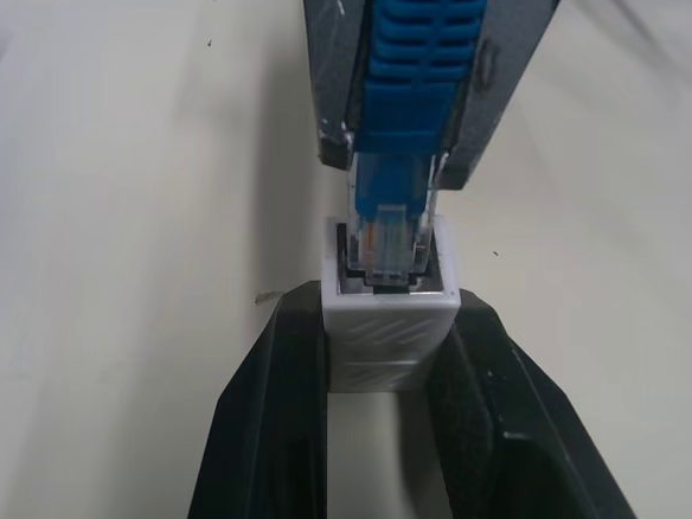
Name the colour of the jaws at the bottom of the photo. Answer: The jaws at the bottom are black.
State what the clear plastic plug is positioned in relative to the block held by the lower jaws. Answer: In the block's socket opening.
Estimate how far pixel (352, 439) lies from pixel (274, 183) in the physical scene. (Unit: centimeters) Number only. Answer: 7.2
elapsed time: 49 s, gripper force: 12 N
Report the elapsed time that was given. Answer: The elapsed time is 49 s.
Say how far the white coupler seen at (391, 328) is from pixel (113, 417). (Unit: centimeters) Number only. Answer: 5.8
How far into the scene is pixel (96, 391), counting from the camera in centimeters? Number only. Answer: 9.3
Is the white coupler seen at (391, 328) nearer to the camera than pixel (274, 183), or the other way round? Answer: white coupler seen at (391, 328)
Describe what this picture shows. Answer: A blue-booted network cable plug held by a gripper is lined up with the socket of a white coupler gripped by black jaws, above a pale surface.
